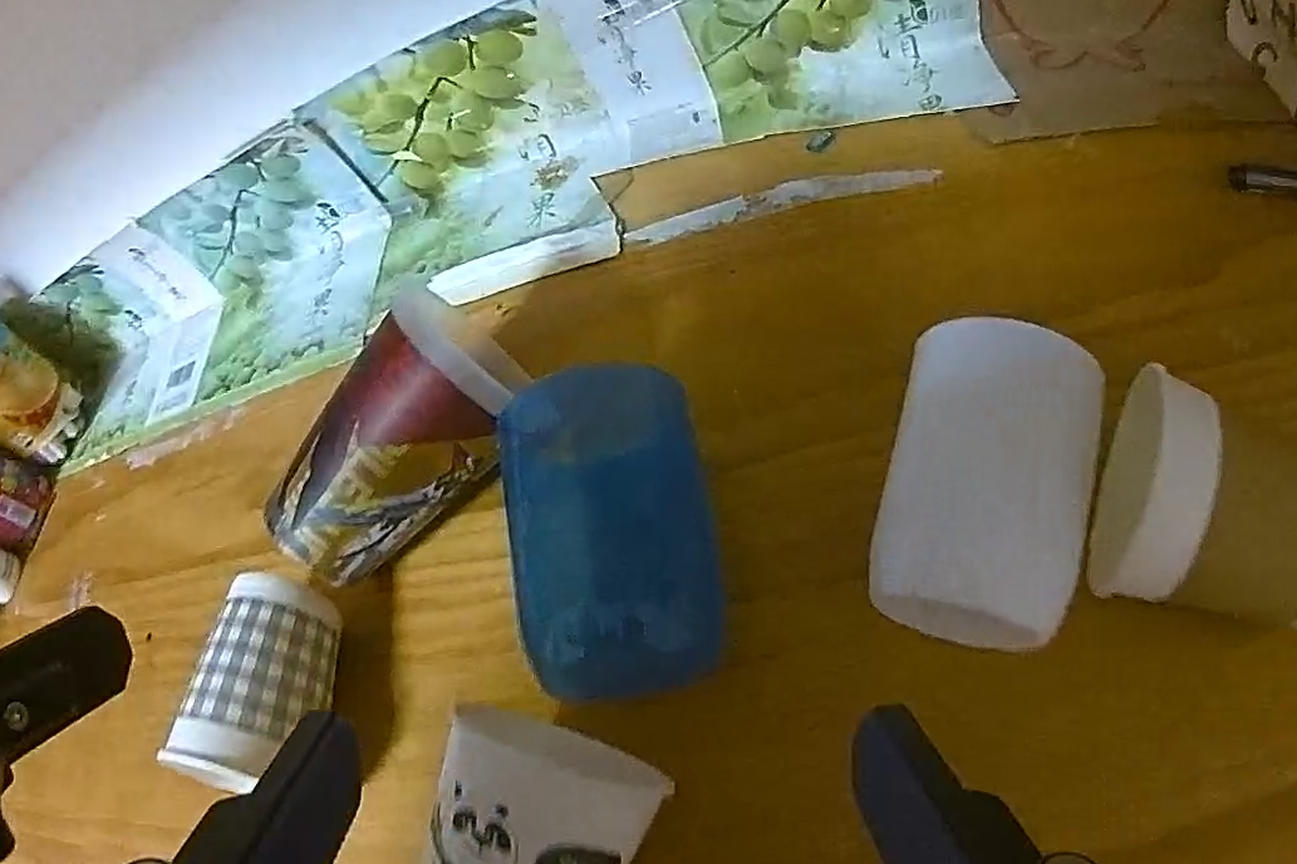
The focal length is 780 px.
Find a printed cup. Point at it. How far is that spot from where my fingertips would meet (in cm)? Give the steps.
Where the fingertips would meet: at (616, 725), depth ≈ 12.9 cm
Printed cup: at (398, 448), depth ≈ 27.8 cm
Ahead = object depth - fingertip depth = 27.8 - 12.9 = 14.9 cm
Right of the fingertips ≈ -7.9 cm
Down from the fingertips ≈ -6.0 cm
Total distance = √(ahead² + right² + down²) = √(14.9² + (-7.9)² + (-6.0)²) = 17.9 cm
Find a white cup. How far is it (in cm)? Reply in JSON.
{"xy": [977, 545], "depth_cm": 19.3}
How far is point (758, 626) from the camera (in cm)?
26.0
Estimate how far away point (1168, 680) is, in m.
0.20
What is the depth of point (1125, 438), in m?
0.20
